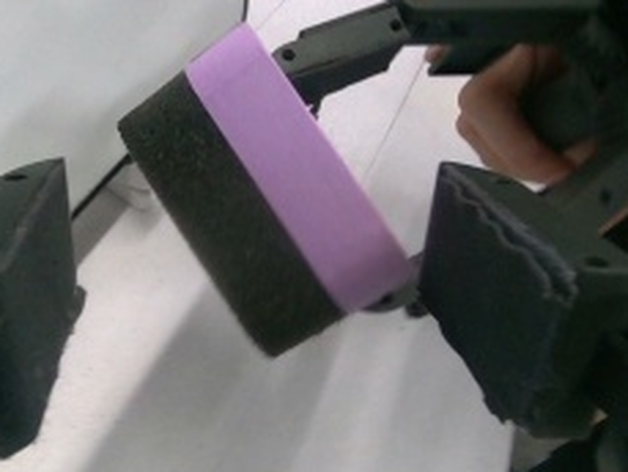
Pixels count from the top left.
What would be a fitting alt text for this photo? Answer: A purple and black block is held up by a dark mechanical gripper above a pale surface.
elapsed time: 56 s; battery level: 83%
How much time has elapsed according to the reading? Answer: 56 seconds
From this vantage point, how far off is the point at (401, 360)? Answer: 26.3 cm
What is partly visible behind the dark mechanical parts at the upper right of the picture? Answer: It is part of a person's hand.
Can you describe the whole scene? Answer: A block with a purple layer and a dark, rough-textured layer is tilted in the middle of the view, next to a dark mechanical arm. Dark gripper jaws frame the left and right sides, and part of a hand shows at the upper right. The background is a pale, mostly plain surface with soft shadows.
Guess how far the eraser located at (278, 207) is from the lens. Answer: 9.8 cm
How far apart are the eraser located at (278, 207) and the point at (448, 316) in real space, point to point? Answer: 3.6 cm
